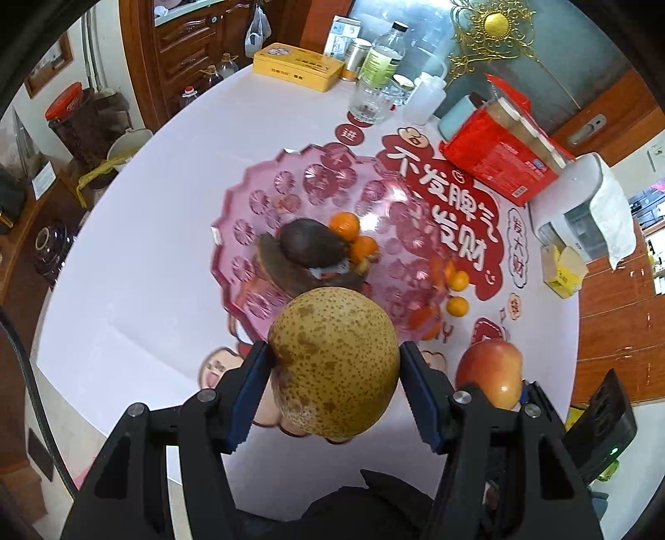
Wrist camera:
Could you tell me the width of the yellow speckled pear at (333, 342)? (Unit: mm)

55mm

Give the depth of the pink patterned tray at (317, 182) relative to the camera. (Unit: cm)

32.3cm

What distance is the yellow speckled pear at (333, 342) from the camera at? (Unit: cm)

9.7cm

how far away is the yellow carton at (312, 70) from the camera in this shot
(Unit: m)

0.389m

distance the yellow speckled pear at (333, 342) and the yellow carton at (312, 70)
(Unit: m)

0.543m

